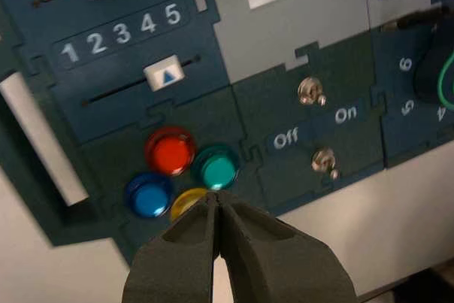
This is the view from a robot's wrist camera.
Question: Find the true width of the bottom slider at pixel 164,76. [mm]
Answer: 14 mm

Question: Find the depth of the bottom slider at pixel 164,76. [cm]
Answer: 17.5 cm

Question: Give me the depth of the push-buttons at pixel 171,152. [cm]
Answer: 19.7 cm

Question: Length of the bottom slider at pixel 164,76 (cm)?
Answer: 2.0 cm

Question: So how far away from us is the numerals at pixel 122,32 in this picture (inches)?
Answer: 7.0 in

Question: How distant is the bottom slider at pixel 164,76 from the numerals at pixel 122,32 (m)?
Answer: 0.033 m

